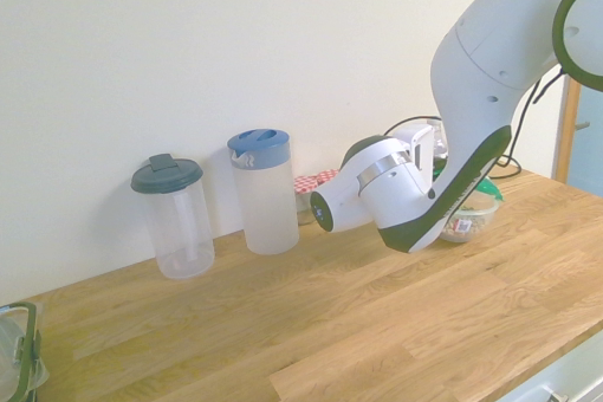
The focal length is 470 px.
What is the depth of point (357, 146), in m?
0.695
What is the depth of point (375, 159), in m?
0.669
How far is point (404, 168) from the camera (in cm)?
66.7
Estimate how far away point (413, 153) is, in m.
0.798
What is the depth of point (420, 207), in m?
0.627
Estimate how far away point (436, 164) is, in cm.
87.9
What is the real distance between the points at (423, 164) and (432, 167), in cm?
3.7
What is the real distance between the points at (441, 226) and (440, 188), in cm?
8.0
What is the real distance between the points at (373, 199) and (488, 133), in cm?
20.7
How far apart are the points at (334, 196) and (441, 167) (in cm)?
28.2
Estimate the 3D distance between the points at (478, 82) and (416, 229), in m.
0.226
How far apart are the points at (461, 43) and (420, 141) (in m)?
0.341
